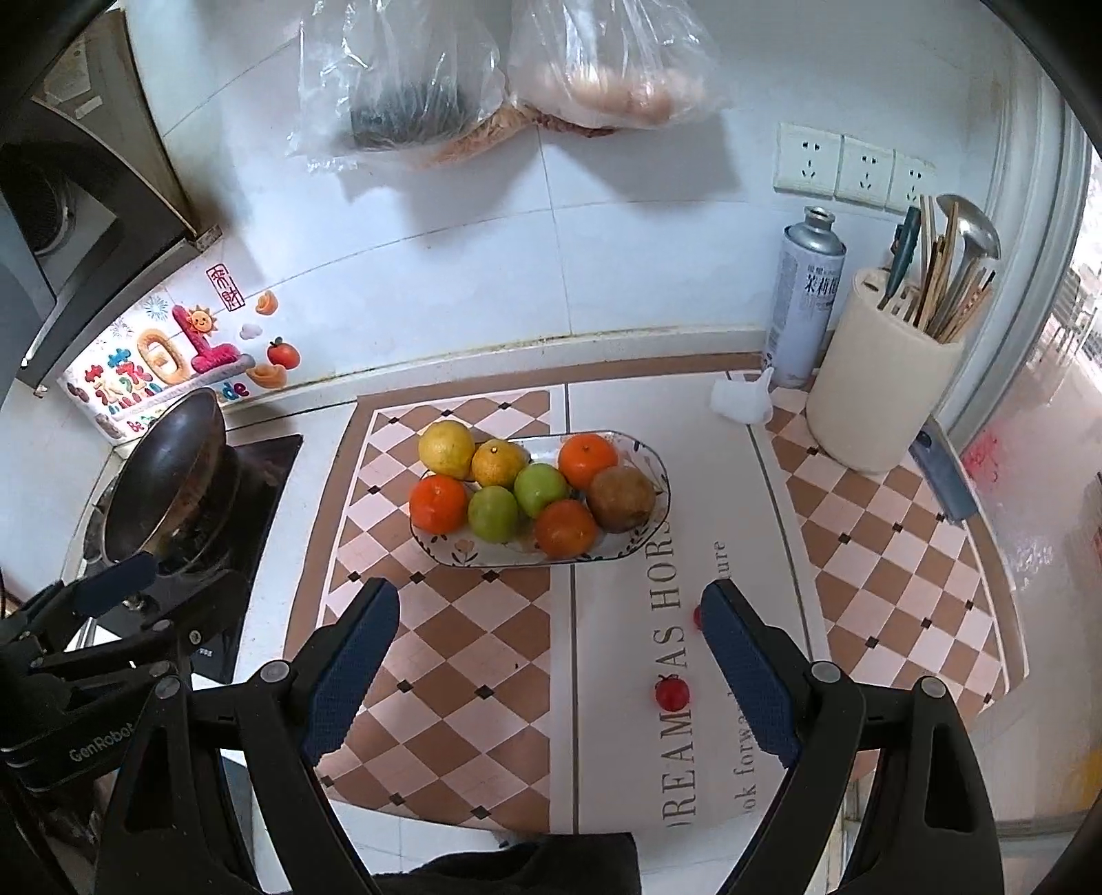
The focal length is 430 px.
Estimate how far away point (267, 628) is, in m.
0.41
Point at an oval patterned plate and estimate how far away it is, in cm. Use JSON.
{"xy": [620, 544], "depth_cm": 39.9}
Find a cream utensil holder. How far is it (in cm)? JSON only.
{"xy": [875, 407], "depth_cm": 34.2}
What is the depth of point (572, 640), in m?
0.37
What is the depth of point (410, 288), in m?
0.48
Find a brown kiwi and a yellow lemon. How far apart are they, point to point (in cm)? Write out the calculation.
Brown kiwi: at (620, 498), depth ≈ 37.4 cm
Yellow lemon: at (446, 449), depth ≈ 43.0 cm
Gap in the image plane ≈ 17.5 cm
Depth gap = 43.0 − 37.4 = 5.6 cm
Total distance = √(gap in the image plane² + depth gap²) = √(17.5² + 5.6²) = 18.4 cm
